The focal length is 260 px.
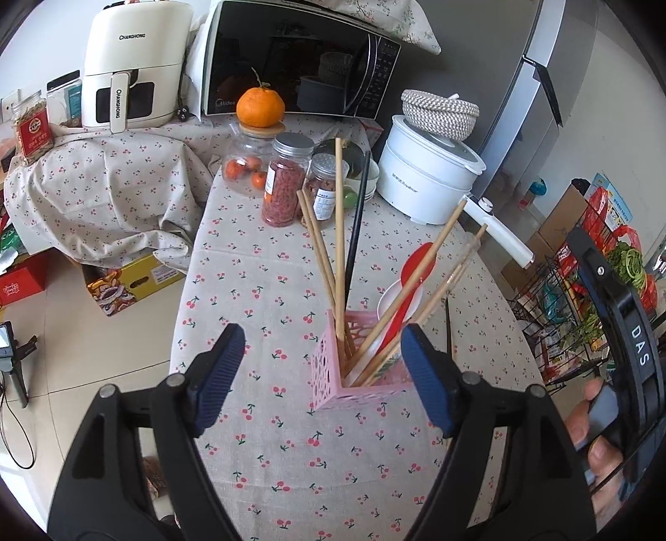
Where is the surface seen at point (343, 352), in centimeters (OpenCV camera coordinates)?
(1.8, 7.8, 21.1)

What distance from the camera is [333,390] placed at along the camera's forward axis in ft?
0.589

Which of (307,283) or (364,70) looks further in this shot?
(364,70)

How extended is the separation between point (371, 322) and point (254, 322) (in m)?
0.146

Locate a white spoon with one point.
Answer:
[388, 299]

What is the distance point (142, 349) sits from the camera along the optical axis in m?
0.491

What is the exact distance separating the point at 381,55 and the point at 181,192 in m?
0.565

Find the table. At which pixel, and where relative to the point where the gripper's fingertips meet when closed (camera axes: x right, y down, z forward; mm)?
[258,291], offset (-82, 4, 197)

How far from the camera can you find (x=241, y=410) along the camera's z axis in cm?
22.4

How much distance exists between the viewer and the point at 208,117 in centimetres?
44.5

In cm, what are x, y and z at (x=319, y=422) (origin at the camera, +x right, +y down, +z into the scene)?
(-0.3, 17.2, 23.6)

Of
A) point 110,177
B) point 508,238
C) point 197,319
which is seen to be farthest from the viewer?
point 508,238

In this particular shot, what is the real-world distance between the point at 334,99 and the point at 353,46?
0.473 feet

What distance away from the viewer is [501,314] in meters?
0.414

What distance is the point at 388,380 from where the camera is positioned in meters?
0.230

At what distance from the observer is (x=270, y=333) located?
29.7cm

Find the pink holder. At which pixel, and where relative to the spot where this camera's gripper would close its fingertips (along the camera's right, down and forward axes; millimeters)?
[361, 365], offset (37, 62, 94)

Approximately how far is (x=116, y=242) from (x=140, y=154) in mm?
209

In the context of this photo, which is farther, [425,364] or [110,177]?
[110,177]

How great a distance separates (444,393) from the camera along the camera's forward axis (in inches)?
2.65
